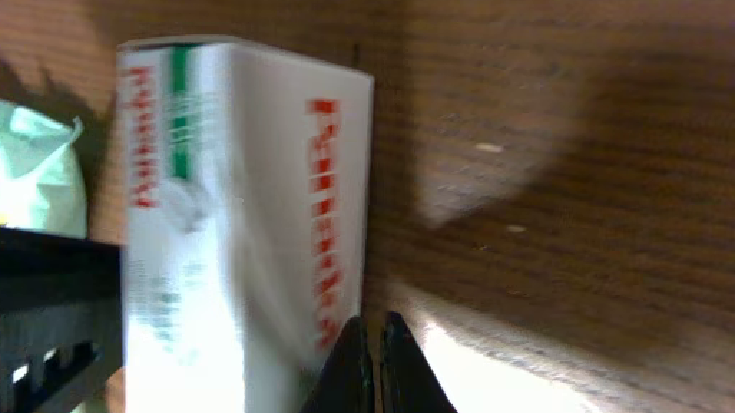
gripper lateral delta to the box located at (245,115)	1.7 cm to the left
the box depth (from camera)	6.7 cm
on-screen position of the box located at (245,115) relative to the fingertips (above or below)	above
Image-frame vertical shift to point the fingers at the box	up
